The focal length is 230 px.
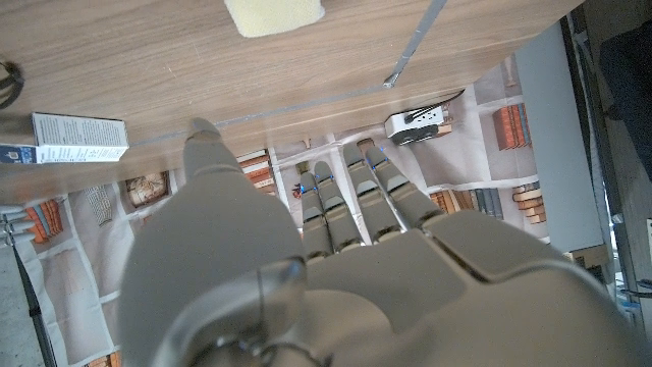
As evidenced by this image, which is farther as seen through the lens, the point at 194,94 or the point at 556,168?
the point at 556,168

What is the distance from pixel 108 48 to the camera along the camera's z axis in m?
0.203

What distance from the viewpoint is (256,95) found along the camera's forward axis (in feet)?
1.145

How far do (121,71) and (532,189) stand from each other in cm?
84.9

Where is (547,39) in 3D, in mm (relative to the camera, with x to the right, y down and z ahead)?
(1319, -802, 1317)

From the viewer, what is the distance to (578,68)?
4.162 feet

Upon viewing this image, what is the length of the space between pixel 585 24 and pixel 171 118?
1998 millimetres

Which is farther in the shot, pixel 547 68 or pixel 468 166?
pixel 547 68

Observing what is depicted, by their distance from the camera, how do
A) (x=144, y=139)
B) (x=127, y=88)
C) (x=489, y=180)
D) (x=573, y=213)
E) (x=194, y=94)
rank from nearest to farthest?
(x=127, y=88) → (x=194, y=94) → (x=144, y=139) → (x=489, y=180) → (x=573, y=213)

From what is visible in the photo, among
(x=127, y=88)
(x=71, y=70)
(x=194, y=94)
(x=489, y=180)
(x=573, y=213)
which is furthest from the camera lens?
(x=573, y=213)

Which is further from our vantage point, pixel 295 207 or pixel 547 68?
pixel 547 68

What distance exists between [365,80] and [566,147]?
5.374 feet

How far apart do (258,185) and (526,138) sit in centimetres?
74.5

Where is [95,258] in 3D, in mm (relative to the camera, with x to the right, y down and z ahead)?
(-740, 208, 744)

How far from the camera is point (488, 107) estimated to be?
615mm

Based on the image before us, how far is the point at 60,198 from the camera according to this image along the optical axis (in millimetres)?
748

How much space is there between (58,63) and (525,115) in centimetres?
87.7

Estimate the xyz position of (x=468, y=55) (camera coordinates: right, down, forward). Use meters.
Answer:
(0.241, -0.201, 0.370)

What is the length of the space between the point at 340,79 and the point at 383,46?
8.0 cm

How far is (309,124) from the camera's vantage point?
55.0cm

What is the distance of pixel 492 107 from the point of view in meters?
0.610

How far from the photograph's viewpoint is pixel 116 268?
2.420 feet

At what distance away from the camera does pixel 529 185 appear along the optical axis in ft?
1.952
